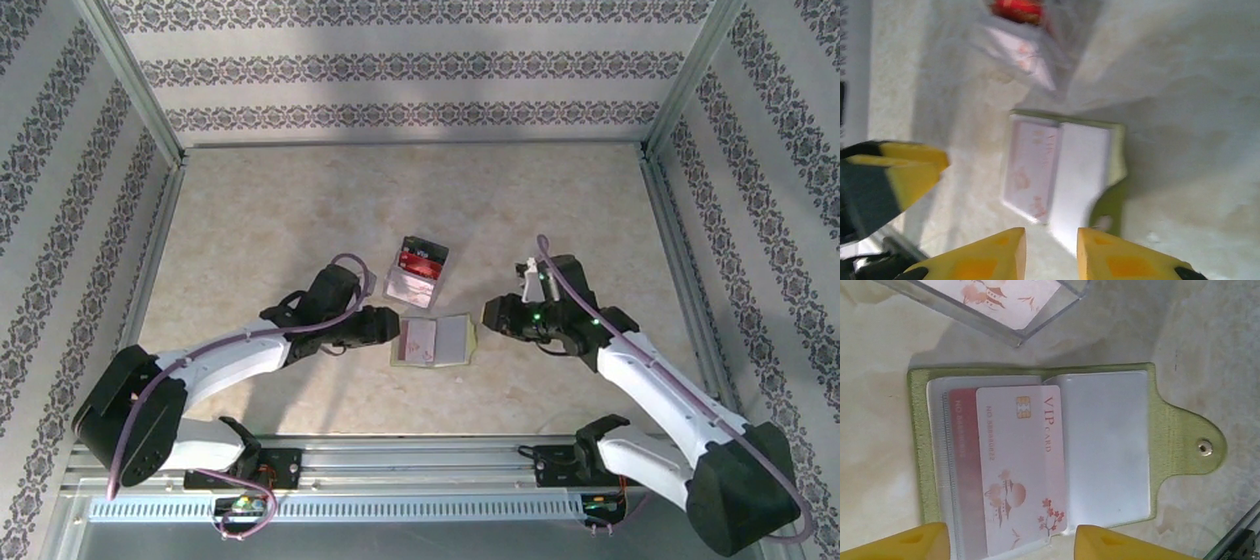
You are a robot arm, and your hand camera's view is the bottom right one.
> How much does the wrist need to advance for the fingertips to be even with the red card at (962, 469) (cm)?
5.7cm or so.
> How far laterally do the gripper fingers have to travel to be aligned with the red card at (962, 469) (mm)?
Should be 24mm to the left.
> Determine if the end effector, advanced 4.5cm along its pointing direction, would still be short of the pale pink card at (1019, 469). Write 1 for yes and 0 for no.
1
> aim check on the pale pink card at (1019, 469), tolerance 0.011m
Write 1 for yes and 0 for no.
0
